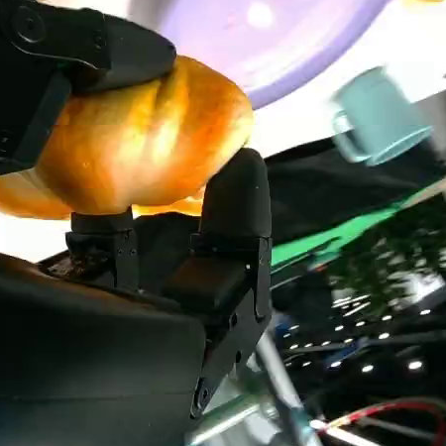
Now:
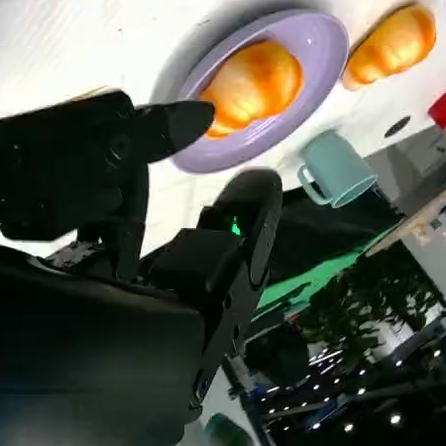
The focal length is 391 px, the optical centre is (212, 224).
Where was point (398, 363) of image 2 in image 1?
[425, 311]
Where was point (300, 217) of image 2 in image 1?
[335, 168]
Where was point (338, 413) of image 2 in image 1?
[358, 354]
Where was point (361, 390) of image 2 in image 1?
[383, 335]
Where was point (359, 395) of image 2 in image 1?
[380, 340]
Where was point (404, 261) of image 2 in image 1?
[445, 212]
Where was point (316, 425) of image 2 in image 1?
[335, 364]
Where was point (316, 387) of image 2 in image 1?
[338, 328]
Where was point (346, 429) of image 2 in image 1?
[364, 370]
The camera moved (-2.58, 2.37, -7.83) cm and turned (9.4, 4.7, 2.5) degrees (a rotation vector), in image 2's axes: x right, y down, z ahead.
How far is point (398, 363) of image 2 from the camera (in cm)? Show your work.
Same point in image 1: (425, 311)
Lens distortion: small
Corrected for the turn = (425, 311) rotated by (-9.4, -4.7, -2.5) degrees = (399, 367)
Shift in y = 367 − 363 = 4 px, too small to triangulate
Depth ≈ 429.5 cm
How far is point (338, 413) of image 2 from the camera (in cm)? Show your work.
Same point in image 1: (358, 354)
Lens distortion: small
Corrected for the turn = (358, 354) rotated by (-9.4, -4.7, -2.5) degrees = (338, 419)
Shift in y = 419 − 413 = 6 px, too small to triangulate
Depth ≈ 454.7 cm
